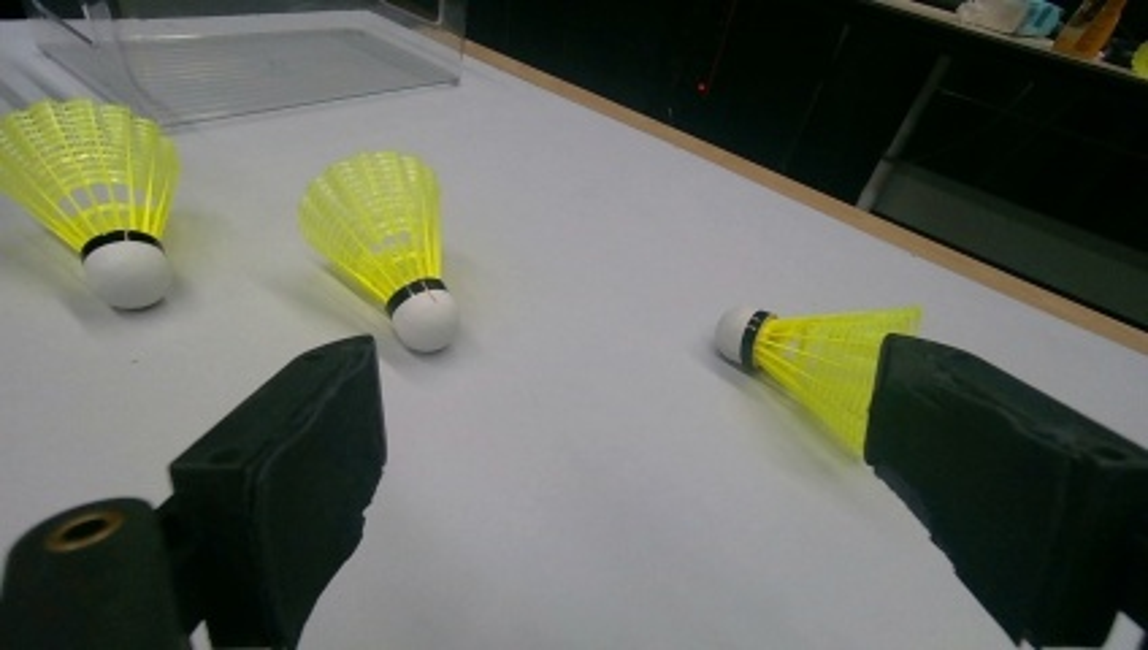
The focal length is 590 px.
- Which would the camera see as farther away: the yellow shuttlecock located at (369,209) or the box?
- The box.
- Before I do anything, I need to know how wide the yellow shuttlecock located at (369,209) is.
- 4.6 cm.
- What does the yellow shuttlecock located at (369,209) measure lengthwise?
- 6.8 cm.
